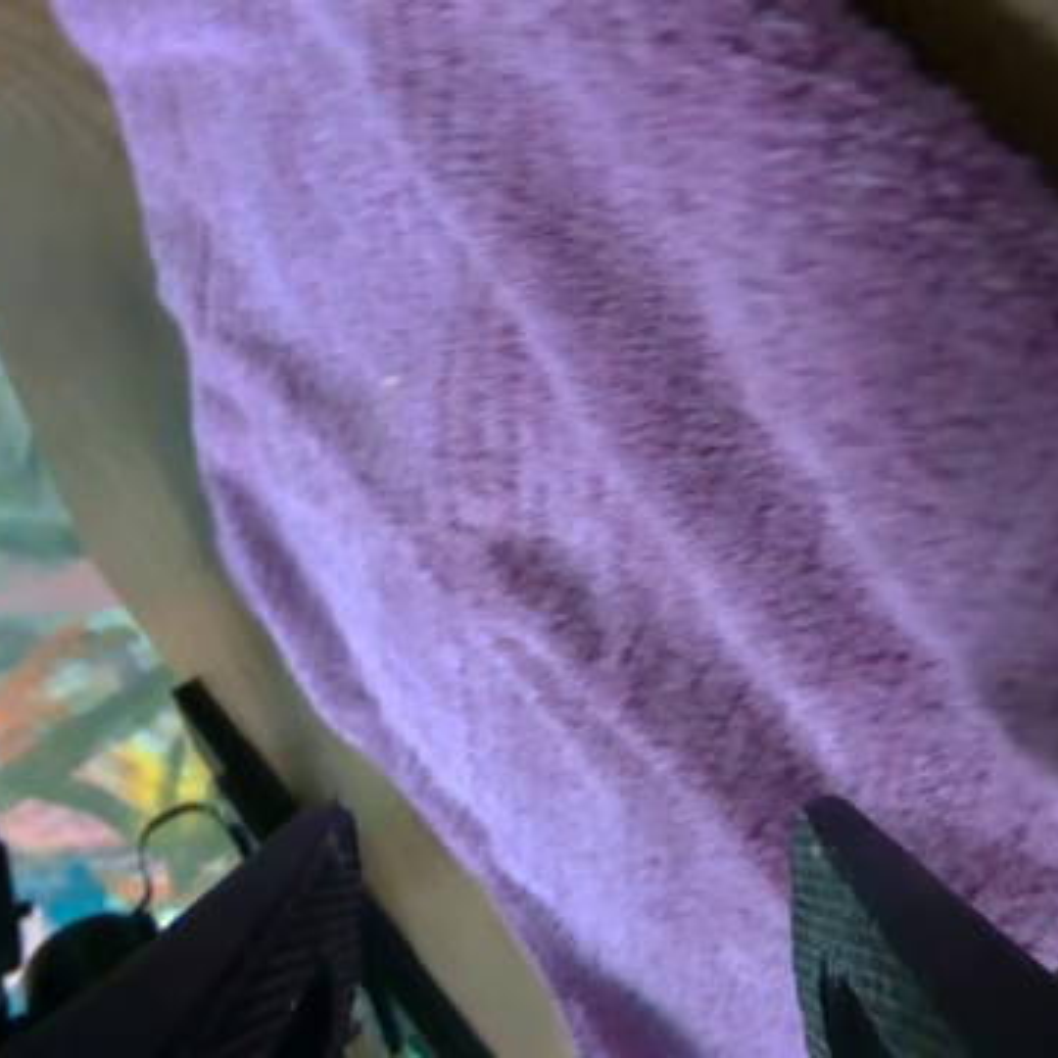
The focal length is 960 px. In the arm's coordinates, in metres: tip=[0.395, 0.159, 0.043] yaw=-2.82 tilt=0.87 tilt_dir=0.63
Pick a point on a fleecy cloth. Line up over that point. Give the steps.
Fleecy cloth: pixel (739, 471)
Going straight down, the gripper lands at: (880, 626)
Offset right in the image ≈ -0.025 m
Offset up in the image ≈ 0.010 m
Image right, in the arm's axes = (cos(yaw), sin(yaw)) = (cos(-2.82), sin(-2.82)) = (-0.949, -0.316)
Image up, in the arm's axes = (-sin(yaw), cos(yaw)) = (0.316, -0.949)
Move = offset right × image right + offset up × image up = -0.025 × (-0.949, -0.316) + 0.010 × (0.316, -0.949) = (0.027, -0.002) m
Target = tip + move = (0.395, 0.159) + (0.027, -0.002) = (0.422, 0.157) m
Distance to move = √(0.027² + (-0.002)²) = 0.027 m
Lined up before moving (within 0.02 m)? 0.027 ≥ 0.02, so no
